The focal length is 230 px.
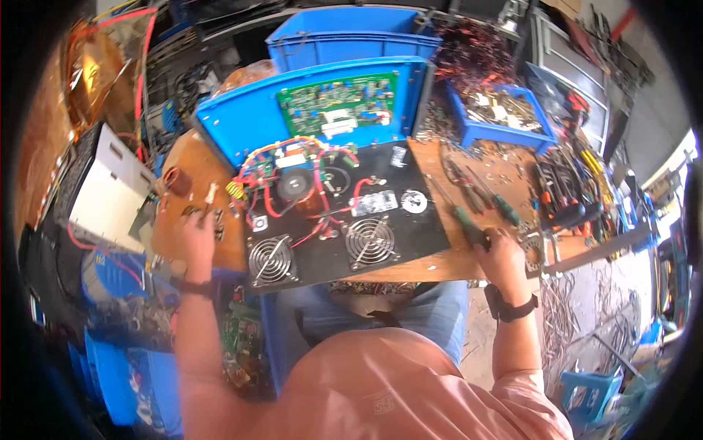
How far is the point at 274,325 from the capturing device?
603 mm

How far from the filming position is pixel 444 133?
1.742ft

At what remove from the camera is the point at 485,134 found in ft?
1.619

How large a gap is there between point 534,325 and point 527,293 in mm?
65

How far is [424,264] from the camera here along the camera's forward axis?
0.410m

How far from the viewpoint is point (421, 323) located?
19.24 inches

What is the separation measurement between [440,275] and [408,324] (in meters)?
0.175

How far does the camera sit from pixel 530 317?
0.270 meters

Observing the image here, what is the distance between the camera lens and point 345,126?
39.9cm

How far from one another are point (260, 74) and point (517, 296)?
0.807 m

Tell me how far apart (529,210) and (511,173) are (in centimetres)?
10.8

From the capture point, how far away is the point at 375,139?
0.479 m

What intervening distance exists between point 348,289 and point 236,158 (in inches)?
34.41

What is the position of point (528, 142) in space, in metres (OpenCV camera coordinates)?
(0.513, -0.218, 0.513)

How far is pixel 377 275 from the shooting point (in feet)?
1.329

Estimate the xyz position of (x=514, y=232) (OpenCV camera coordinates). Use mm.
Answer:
(360, 41, 428)

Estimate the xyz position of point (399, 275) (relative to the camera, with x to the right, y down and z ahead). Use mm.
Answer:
(76, 112, 401)
